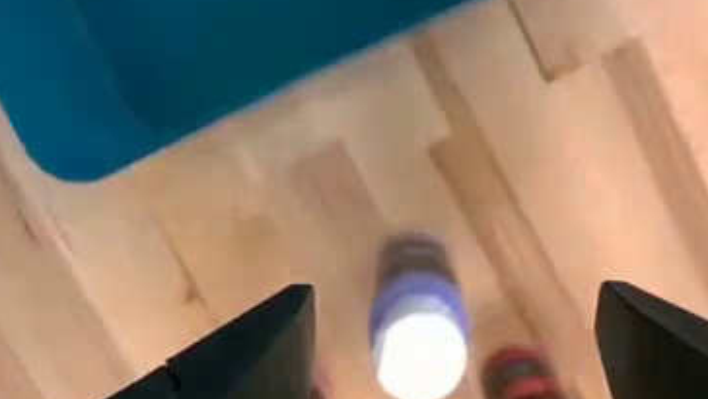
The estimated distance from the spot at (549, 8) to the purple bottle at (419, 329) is 15.3 cm.
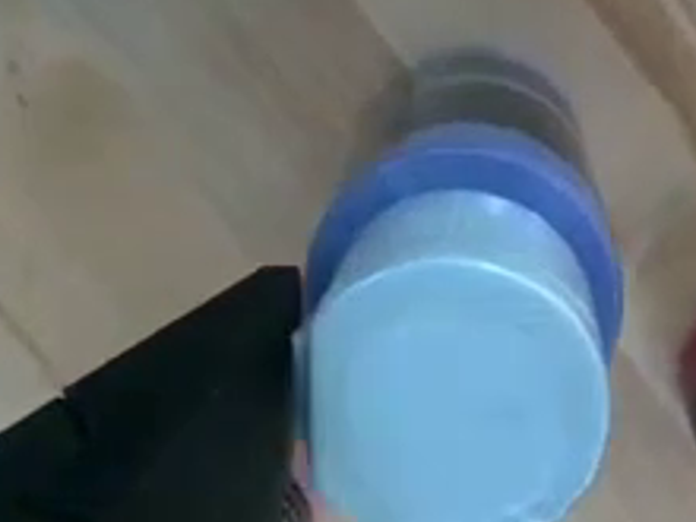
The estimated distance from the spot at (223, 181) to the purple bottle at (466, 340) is 11.1 cm.
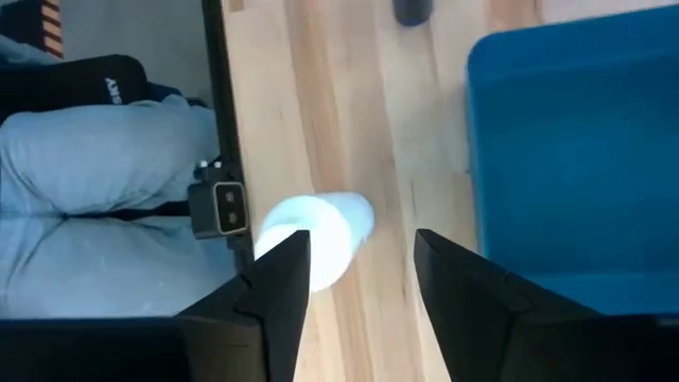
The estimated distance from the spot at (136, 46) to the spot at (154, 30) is 9.1 cm.
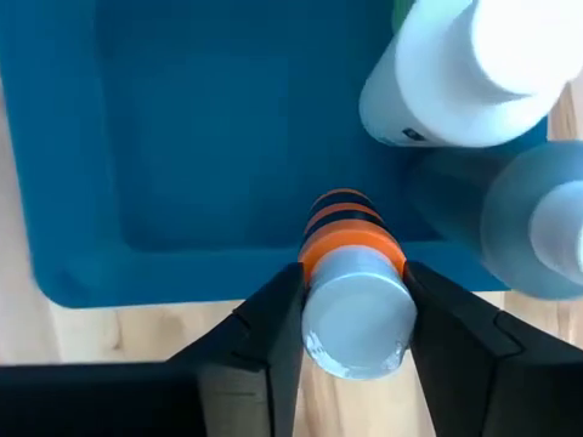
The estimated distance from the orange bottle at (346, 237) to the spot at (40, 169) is 17.7 cm.
